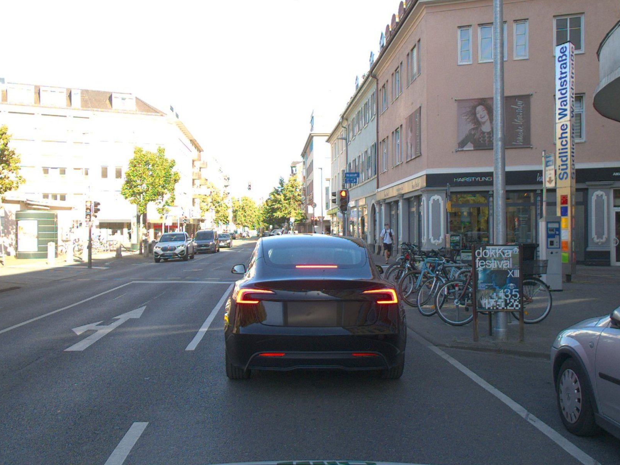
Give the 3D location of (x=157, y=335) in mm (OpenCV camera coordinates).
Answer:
(-2240, 1447, 9169)

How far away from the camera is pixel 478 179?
26.8m

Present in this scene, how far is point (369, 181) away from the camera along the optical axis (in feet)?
142

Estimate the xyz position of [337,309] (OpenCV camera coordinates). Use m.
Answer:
(0.25, 0.68, 5.77)

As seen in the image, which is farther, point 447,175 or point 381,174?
point 381,174

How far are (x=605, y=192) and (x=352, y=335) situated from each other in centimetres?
2298

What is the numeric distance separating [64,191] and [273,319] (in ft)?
260

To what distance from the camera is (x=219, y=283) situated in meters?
18.0

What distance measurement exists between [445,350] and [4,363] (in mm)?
5377

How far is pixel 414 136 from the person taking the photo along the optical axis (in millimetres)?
29832

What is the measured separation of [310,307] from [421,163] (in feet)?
77.7

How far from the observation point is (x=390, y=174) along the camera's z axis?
35946mm

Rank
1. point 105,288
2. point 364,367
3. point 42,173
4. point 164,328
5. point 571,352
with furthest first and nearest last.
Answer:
point 42,173 → point 105,288 → point 164,328 → point 364,367 → point 571,352

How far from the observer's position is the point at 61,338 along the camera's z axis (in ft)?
29.7

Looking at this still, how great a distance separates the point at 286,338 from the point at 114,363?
2642mm

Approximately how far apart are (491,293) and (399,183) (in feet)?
81.8

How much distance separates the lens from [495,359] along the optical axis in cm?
754

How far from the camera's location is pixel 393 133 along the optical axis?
35.3 metres

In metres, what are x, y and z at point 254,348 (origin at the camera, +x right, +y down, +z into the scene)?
(-0.50, 0.99, 5.60)

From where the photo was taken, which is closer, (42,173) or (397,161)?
(397,161)

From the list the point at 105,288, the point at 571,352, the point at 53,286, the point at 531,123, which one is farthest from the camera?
the point at 531,123

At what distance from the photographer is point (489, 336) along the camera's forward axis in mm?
8868
